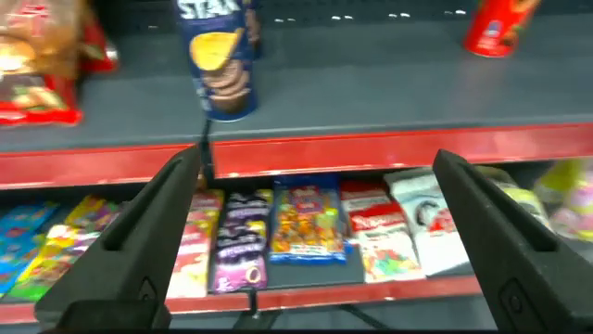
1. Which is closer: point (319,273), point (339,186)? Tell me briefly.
The closer one is point (319,273).
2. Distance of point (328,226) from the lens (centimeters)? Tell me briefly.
Maybe 67.6 cm.
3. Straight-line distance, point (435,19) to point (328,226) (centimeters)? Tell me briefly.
About 44.9 cm, straight-line.
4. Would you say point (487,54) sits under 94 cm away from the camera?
Yes
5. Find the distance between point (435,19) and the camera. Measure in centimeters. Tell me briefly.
Roughly 52.6 cm from the viewpoint.
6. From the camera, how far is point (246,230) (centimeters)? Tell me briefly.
Close to 68.8 cm.
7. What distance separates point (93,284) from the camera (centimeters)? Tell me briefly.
It's about 6.6 cm away.
